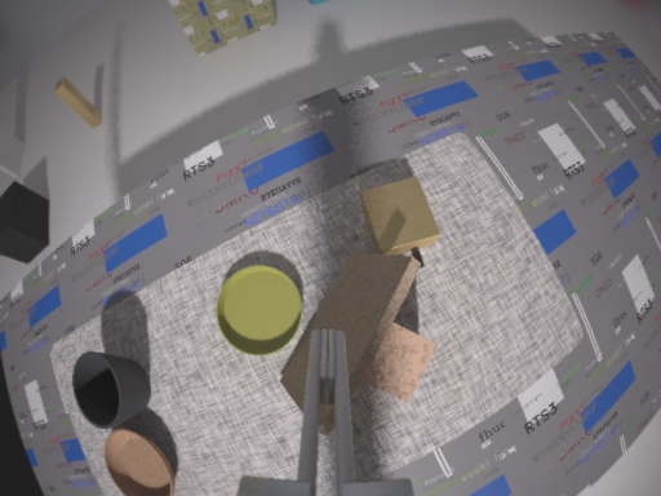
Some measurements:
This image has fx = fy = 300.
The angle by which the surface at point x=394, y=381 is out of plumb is 90°.
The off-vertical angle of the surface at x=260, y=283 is 90°.
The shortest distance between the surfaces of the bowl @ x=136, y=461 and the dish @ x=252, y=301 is 16 cm.
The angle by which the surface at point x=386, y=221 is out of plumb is 90°.
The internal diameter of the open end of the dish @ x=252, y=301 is 9 cm.
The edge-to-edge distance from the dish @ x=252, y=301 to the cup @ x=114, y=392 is 12 cm.
